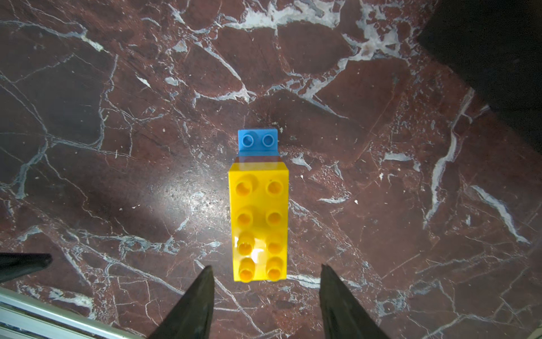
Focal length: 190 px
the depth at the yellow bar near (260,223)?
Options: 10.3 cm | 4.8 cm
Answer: 10.3 cm
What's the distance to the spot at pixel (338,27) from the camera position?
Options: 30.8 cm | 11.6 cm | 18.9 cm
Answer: 18.9 cm
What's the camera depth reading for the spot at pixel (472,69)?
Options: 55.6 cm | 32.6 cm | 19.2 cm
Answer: 19.2 cm
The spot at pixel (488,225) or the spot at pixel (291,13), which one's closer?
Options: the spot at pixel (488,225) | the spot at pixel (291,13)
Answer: the spot at pixel (291,13)
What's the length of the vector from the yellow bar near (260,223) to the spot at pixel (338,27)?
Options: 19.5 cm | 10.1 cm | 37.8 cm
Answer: 19.5 cm
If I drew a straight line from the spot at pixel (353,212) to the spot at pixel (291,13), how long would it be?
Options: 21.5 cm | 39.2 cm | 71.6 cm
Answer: 21.5 cm
